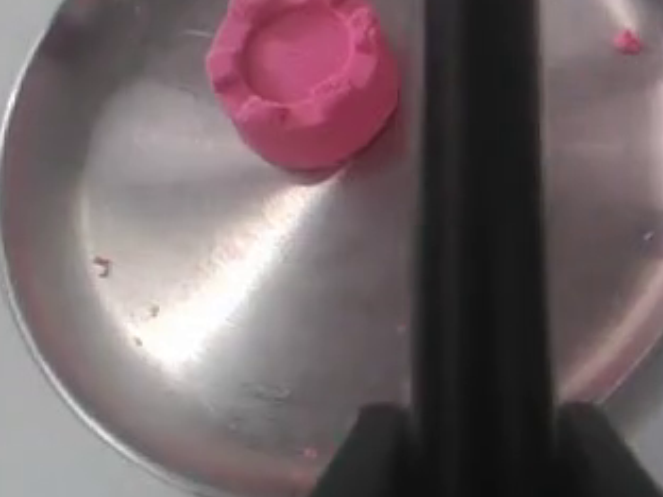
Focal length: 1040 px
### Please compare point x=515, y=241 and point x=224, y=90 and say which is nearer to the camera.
Point x=515, y=241.

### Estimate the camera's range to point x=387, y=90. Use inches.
14.9 in.

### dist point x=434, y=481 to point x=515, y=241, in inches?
1.0 in.

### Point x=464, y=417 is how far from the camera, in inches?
4.1 in.

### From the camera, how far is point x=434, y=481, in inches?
4.1 in.

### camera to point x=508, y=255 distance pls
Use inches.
4.3 in.

